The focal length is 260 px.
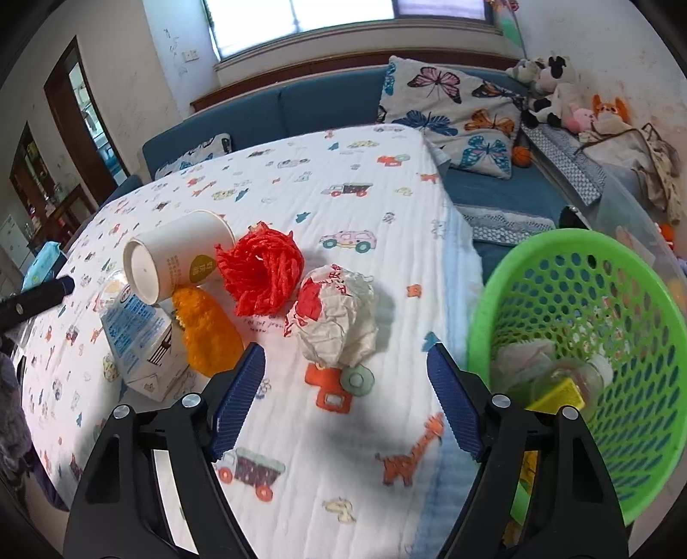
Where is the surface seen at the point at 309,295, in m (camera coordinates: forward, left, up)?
(0.142, 0.020, -0.010)

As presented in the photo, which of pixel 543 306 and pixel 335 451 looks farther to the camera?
pixel 543 306

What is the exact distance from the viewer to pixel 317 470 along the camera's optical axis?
0.393 ft

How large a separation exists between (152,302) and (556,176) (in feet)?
3.616

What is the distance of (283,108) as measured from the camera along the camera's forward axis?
1.035m

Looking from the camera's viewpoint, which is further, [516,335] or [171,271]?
[516,335]

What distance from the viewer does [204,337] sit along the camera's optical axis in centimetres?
14.6

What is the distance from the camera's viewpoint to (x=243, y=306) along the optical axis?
14.3 cm

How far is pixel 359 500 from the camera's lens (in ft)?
0.343

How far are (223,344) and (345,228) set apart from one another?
0.493ft

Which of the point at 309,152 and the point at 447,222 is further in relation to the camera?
the point at 309,152

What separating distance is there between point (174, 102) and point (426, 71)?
142.7 cm

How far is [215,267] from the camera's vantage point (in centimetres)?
19.6

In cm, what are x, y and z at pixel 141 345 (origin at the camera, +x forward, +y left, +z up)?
(14.5, 14.9, -4.9)

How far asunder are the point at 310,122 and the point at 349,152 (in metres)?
0.897

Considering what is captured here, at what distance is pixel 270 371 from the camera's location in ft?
0.545

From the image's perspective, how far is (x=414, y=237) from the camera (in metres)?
0.222

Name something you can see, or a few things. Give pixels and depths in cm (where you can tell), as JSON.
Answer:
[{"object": "paper wad", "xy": [339, 314], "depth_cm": 13.7}, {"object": "basket", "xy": [571, 253], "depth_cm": 18.8}, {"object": "net ball", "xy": [262, 271]}, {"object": "bottle", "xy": [571, 378]}, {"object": "peel", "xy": [210, 331], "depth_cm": 15.1}, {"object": "table", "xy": [365, 172], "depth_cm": 31.4}]
